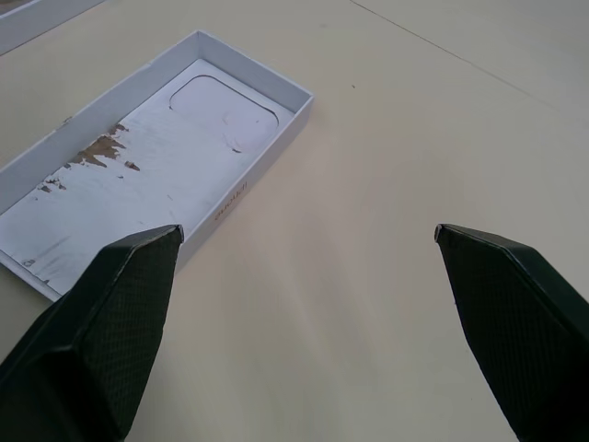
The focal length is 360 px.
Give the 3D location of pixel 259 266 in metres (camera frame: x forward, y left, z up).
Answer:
(0.208, 0.018, -0.027)

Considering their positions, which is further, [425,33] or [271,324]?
[425,33]

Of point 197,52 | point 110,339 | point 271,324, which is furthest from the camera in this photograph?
point 197,52

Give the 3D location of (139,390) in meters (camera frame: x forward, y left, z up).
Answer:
(0.071, 0.030, -0.034)

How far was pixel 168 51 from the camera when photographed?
0.239m

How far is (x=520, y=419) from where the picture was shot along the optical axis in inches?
2.62

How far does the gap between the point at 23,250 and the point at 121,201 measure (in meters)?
0.053

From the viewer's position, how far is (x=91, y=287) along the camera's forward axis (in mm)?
61

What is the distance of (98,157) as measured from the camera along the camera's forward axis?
0.716ft

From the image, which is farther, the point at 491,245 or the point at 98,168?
the point at 98,168

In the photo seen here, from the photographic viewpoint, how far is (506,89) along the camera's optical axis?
32.9cm

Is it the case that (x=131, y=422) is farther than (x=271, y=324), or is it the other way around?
(x=271, y=324)

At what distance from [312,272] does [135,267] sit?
14.5cm

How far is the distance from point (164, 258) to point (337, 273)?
0.442 ft

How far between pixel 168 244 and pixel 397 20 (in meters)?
0.362

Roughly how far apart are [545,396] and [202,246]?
6.89 inches

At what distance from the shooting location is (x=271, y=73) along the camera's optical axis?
251 millimetres

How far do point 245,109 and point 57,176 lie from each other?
5.07 inches

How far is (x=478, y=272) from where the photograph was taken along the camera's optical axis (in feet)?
0.263

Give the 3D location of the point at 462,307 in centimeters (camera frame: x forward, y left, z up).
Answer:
(8.8, -4.2, -2.1)

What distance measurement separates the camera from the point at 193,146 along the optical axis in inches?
9.28

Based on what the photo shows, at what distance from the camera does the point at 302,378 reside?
0.581 feet

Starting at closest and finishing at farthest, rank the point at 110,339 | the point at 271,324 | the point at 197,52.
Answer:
the point at 110,339 < the point at 271,324 < the point at 197,52
